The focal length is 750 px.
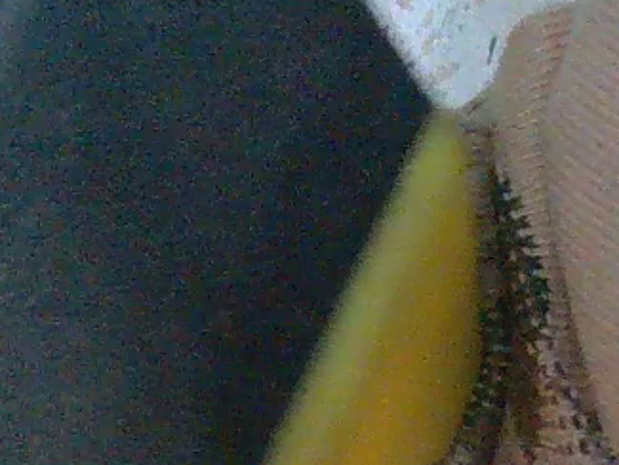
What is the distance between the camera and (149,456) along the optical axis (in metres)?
0.05

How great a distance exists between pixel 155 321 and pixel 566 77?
0.167 ft

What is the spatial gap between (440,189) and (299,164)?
1.4cm

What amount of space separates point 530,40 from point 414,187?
35mm

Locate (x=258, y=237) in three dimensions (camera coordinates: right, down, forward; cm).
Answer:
(-0.4, 0.0, 5.6)

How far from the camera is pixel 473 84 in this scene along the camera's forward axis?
4.41 inches

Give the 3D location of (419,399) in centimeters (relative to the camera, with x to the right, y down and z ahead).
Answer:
(1.1, 1.6, 7.0)

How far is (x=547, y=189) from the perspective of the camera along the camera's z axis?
0.08 m

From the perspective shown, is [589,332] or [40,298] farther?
[589,332]

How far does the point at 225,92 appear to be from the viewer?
57 mm

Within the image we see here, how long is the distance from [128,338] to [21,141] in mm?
15

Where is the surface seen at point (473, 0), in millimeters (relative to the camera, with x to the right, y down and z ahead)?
(25, -34, 116)

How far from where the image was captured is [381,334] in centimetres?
6.2

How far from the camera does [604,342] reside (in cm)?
7.3

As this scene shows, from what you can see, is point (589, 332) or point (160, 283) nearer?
point (160, 283)

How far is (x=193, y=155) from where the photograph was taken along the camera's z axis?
0.181 ft

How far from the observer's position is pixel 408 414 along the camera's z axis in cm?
6.8

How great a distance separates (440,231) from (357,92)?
0.01m

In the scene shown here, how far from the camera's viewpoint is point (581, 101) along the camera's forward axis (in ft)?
0.25

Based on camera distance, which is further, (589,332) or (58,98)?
(589,332)
